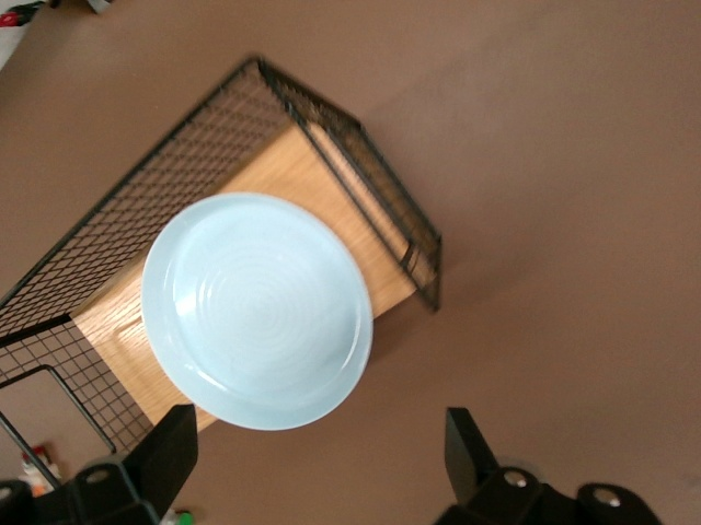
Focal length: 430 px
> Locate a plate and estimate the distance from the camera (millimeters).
<257, 310>, 323 mm
